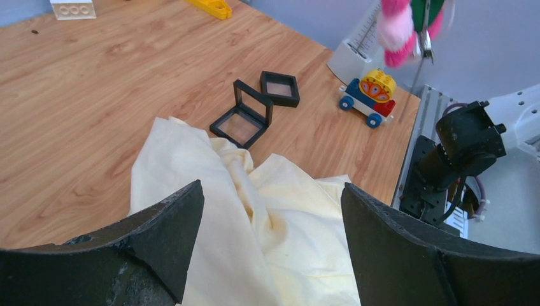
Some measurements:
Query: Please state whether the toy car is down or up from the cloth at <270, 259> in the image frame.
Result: up
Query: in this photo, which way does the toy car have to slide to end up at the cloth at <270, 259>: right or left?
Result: left
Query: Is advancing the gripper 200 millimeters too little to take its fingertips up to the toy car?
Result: yep
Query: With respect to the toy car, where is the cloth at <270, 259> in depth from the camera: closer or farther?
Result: closer
